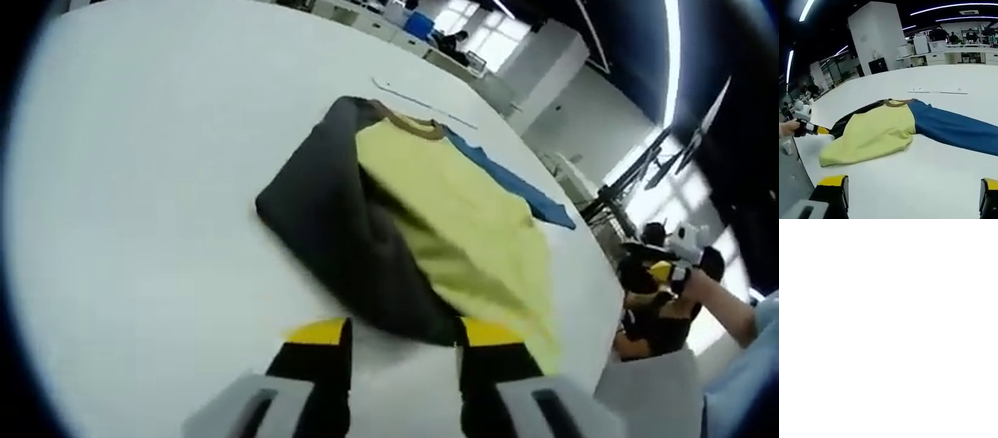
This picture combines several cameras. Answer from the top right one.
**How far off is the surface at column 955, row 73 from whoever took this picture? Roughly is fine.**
I'd estimate 69 cm.

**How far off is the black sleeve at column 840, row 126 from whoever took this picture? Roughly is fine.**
I'd estimate 50 cm.

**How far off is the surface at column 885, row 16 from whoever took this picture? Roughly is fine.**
I'd estimate 270 cm.

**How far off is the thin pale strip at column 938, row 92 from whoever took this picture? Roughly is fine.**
I'd estimate 51 cm.

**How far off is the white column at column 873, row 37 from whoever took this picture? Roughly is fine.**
I'd estimate 269 cm.

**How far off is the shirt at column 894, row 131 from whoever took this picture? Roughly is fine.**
I'd estimate 33 cm.

